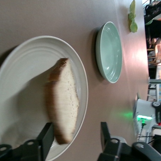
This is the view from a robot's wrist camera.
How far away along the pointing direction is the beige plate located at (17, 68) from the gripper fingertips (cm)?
Approximately 3.3 cm.
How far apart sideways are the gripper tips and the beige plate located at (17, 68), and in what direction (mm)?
From here, 85 mm left.
